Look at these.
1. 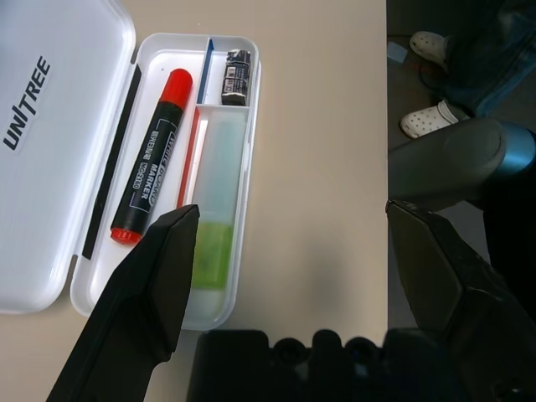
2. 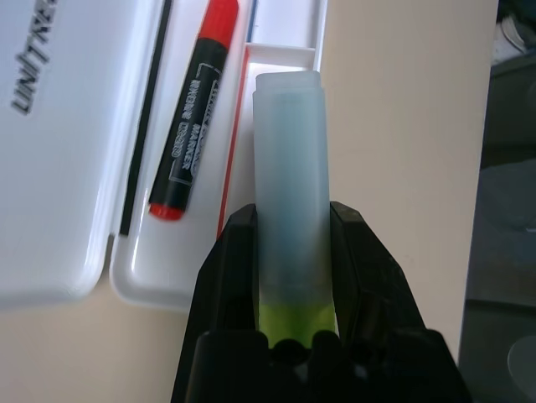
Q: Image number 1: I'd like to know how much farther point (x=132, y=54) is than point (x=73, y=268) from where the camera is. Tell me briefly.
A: Around 4.9 centimetres deeper.
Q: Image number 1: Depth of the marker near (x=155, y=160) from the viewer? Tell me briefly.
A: Roughly 20.2 centimetres.
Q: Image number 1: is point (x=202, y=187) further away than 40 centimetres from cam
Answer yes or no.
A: no
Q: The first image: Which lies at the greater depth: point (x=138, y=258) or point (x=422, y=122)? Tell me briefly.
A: Point (x=422, y=122) is the more distant one.
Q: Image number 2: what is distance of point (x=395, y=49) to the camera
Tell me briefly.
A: Estimated at 18.1 centimetres.
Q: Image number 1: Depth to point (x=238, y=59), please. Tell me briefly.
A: Roughly 23.3 centimetres.
